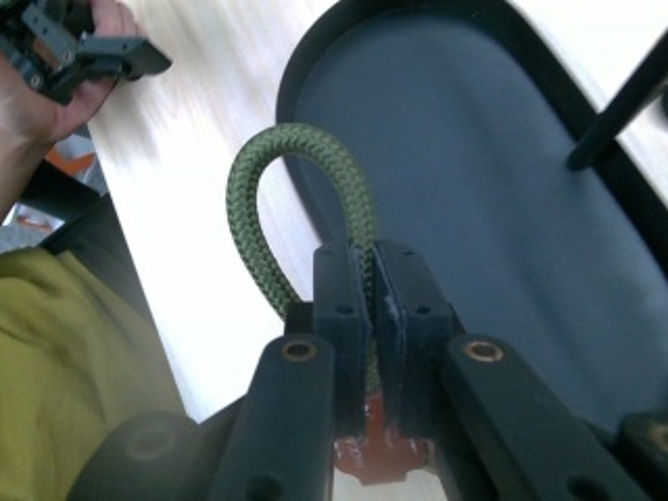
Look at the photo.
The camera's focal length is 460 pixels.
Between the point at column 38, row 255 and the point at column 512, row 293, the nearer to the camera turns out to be the point at column 512, row 293.
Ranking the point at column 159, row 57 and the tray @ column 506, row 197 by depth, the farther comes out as the tray @ column 506, row 197.
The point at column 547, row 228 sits 25.1 cm from the camera.
